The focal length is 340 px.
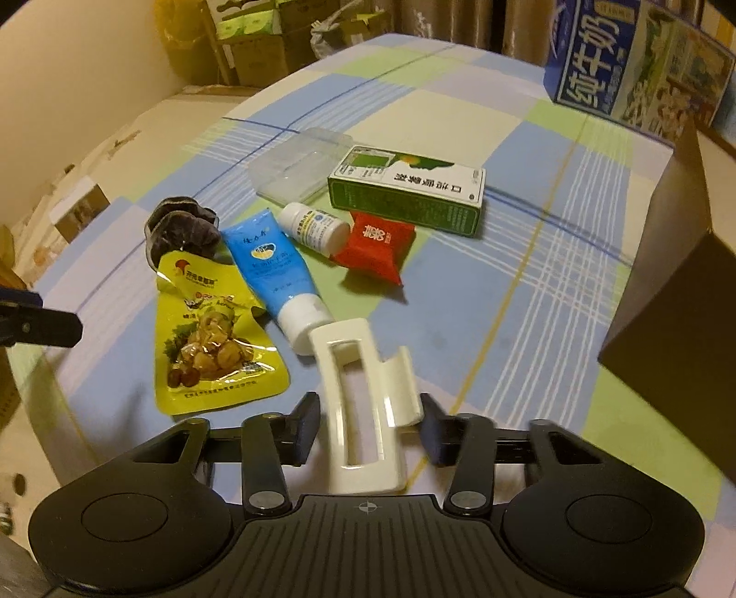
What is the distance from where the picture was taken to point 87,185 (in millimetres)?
528

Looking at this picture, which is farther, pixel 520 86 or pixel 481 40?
pixel 481 40

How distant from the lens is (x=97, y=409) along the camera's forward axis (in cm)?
17.4

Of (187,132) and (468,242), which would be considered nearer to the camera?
(468,242)

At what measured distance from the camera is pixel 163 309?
18.4 cm

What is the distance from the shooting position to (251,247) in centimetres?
22.7

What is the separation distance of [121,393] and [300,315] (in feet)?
0.452

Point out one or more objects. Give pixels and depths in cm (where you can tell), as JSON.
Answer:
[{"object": "white hair clip", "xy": [398, 396], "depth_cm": 13.2}, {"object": "brown cardboard box", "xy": [676, 257]}, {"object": "checked tablecloth", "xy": [529, 285], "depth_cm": 21.3}, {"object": "blue milk carton", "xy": [635, 60]}]

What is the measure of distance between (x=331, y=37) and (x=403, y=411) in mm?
1244

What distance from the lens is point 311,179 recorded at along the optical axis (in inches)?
11.04

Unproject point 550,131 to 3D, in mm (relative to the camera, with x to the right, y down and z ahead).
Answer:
(216, -221, 322)

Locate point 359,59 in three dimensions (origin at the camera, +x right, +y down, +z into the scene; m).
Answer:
(-0.012, -0.431, 0.456)

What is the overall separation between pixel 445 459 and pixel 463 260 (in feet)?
0.525

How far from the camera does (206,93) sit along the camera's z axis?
3.620ft

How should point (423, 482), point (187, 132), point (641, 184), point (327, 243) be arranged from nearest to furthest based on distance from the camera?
1. point (423, 482)
2. point (327, 243)
3. point (641, 184)
4. point (187, 132)

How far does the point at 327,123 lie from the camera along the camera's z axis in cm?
33.5

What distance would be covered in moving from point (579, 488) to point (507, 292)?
6.75 inches

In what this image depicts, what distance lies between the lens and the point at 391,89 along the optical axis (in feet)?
1.242
